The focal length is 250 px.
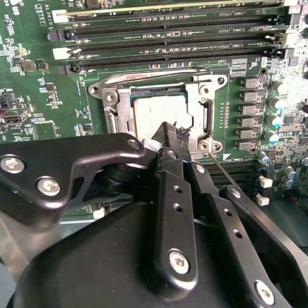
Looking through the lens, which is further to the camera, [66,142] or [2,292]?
[2,292]

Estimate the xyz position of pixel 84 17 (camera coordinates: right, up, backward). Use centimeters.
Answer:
(-4.5, 8.9, -16.3)

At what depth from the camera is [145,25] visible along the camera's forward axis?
167 millimetres

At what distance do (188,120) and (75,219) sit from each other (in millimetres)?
142

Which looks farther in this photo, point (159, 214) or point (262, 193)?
point (262, 193)

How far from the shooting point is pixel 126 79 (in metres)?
0.185

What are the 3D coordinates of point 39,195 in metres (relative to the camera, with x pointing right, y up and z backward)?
(-0.031, -0.011, -0.068)

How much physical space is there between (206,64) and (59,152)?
135 mm

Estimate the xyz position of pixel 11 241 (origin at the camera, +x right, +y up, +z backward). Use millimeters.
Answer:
(-37, -23, -65)

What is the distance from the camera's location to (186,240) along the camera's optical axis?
7.2 cm

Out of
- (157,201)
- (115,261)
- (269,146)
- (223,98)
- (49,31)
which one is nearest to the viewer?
(115,261)

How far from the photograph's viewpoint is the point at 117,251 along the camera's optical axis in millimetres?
69

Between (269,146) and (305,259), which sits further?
(269,146)

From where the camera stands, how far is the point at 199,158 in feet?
0.718

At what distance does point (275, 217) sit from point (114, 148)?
0.617ft

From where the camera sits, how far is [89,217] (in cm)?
24.2

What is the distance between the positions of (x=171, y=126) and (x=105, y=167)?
0.217 ft

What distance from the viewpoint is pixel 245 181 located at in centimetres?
23.3

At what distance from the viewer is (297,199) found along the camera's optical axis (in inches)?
9.49

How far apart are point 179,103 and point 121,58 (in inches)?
2.06

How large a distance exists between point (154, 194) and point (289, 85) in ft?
0.520

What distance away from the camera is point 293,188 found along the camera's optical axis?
24.2 cm

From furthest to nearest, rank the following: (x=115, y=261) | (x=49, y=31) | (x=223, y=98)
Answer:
(x=223, y=98) > (x=49, y=31) > (x=115, y=261)
